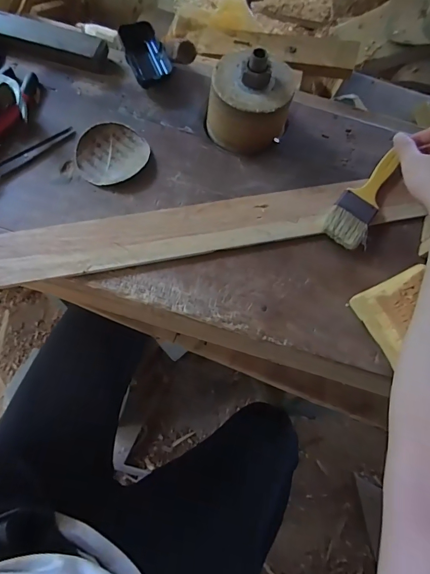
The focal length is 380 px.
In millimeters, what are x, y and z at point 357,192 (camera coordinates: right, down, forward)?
(176, -118, 471)

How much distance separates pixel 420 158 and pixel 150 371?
34.76 inches

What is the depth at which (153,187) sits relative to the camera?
1.503 ft

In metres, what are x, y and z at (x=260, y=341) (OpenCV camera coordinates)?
(0.049, 0.059, 0.427)

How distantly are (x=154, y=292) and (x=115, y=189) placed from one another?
140 mm

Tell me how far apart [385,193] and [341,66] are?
249 mm

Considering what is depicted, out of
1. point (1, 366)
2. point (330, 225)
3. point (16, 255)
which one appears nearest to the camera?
point (16, 255)

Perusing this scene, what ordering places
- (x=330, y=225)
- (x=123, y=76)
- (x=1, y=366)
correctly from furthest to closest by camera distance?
(x=1, y=366)
(x=123, y=76)
(x=330, y=225)

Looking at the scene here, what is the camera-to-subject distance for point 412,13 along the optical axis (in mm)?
1328

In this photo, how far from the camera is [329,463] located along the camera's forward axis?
1086mm

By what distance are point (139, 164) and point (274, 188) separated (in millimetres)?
172

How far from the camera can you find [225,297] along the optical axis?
42.5cm

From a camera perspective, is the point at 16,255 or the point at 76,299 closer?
the point at 16,255

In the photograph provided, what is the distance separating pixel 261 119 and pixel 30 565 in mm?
540

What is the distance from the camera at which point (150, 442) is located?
3.493 ft

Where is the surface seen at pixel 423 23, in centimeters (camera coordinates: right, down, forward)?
(73.9, -93.7, 131.1)

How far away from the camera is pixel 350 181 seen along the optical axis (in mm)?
483

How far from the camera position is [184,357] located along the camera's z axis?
3.691ft

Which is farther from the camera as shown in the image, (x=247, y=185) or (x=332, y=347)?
(x=247, y=185)

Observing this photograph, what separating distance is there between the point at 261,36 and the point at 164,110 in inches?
11.19

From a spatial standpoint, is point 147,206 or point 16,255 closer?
point 16,255

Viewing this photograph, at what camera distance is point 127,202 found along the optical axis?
44.5cm

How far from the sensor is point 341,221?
0.450 meters
